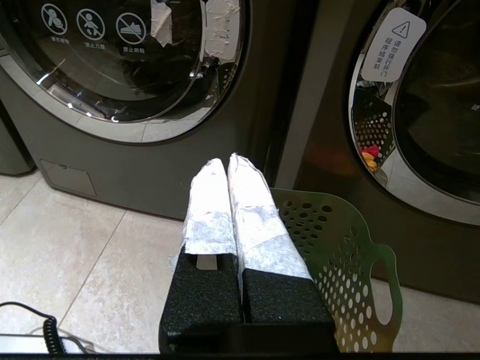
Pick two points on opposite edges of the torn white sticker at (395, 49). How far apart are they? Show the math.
Physical size ~ 5.4 cm
Opposite edges: (373, 38), (408, 57)
Size in the image = sqrt((408 - 373)**2 + (57 - 38)**2) = 40 px
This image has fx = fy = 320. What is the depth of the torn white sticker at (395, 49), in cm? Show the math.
Distance from the camera = focal length * physical size / size in the image = 320 * 5.4 / 40 = 43.2 cm
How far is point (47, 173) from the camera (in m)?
1.00
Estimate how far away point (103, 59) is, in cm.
63.3
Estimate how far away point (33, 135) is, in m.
0.87
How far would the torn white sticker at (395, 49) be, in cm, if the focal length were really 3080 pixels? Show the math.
Distance from the camera = focal length * physical size / size in the image = 3080 * 5.4 / 40 = 415.8 cm
